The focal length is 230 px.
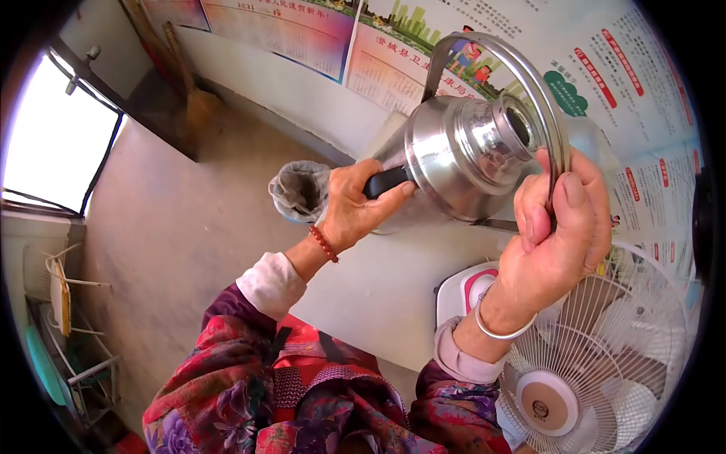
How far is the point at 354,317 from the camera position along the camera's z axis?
1.646 feet

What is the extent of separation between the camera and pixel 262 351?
0.24 m

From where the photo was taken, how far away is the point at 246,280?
260 millimetres

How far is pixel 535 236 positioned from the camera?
101mm

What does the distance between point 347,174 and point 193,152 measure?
4.141ft

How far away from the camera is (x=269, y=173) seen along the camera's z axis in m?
1.14

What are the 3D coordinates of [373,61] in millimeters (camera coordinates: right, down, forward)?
(36, -365, 421)

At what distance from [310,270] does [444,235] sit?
35.5 cm

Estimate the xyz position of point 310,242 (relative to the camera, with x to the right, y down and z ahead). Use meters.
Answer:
(-0.054, 0.018, 0.268)

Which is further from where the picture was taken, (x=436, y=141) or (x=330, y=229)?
(x=330, y=229)

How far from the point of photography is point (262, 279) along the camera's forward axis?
257mm

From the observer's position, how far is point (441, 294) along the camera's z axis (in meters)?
0.49

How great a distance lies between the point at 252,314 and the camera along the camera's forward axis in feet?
0.79

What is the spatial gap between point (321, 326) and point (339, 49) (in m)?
0.65

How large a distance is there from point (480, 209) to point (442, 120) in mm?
99

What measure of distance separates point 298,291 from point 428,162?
0.21 metres

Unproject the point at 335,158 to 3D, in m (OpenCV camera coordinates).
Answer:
(-0.108, -0.347, 1.151)

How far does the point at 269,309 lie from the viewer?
258mm

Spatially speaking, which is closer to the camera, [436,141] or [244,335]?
[436,141]

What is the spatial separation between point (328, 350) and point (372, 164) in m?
0.39
